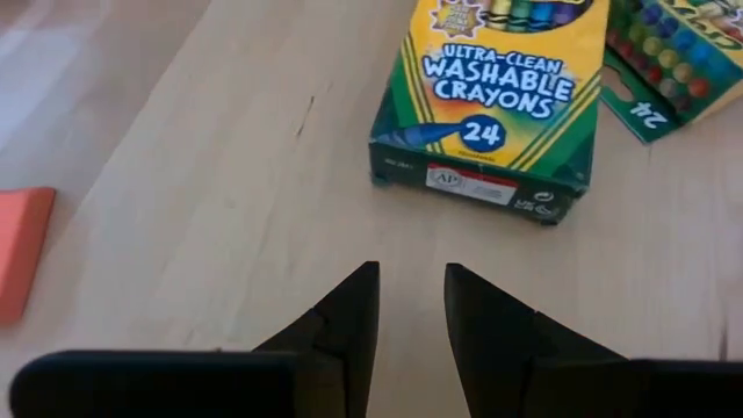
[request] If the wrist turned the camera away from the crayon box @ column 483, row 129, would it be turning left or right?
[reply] Left.
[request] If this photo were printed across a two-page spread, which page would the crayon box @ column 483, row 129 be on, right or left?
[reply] Right.
